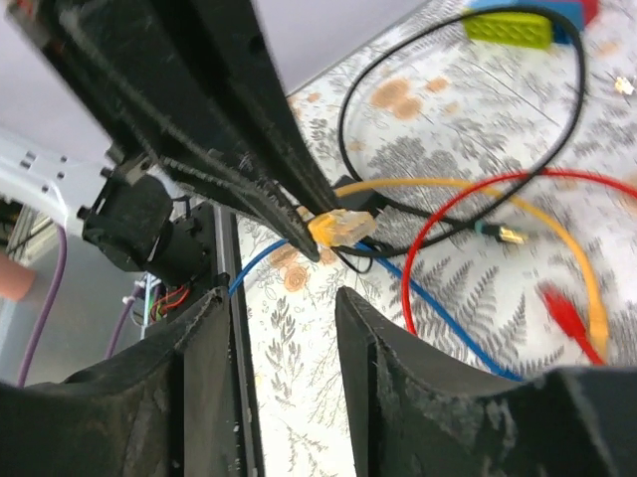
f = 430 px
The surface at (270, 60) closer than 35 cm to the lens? yes
